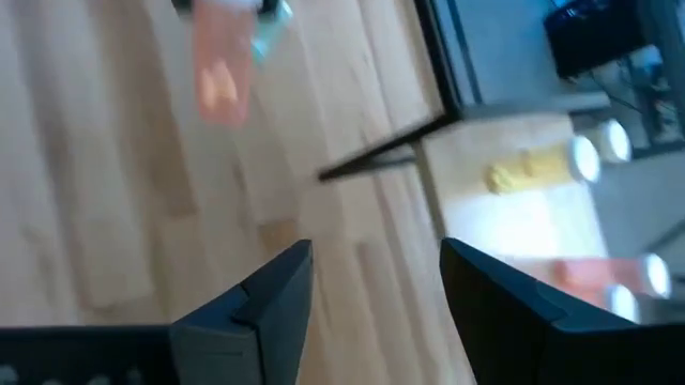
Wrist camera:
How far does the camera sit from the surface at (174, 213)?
approx. 272 mm

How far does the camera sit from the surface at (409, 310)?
approx. 379 mm

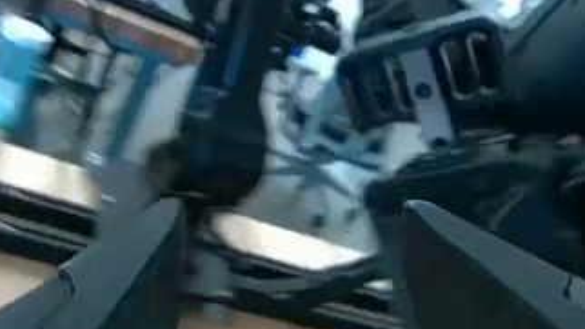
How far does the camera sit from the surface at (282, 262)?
approx. 615 mm

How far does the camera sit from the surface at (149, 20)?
approx. 1439 mm

